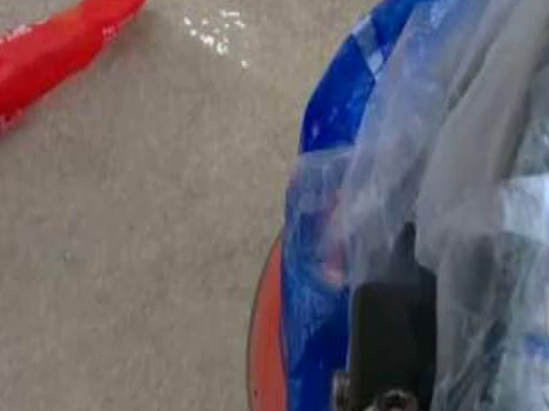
**Question:** Estimate the distance between the camera and point (x=253, y=170).
A. 689mm B. 205mm C. 461mm D. 308mm
**Answer:** C

**Question:** distance from camera to point (x=175, y=330)?
A. 290mm B. 205mm C. 409mm
**Answer:** C

**Question:** Depth of point (x=62, y=69) from the viewer?
A. 215mm B. 438mm
**Answer:** B

**Question:** Depth to point (x=63, y=77), please.
A. 215mm B. 442mm
**Answer:** B

**Question:** What's the camera's distance to point (x=110, y=378)?
A. 624mm B. 391mm
**Answer:** B

**Question:** Does the gap between the lens and point (x=99, y=243) exceed 1000mm?
A. No B. Yes
**Answer:** A

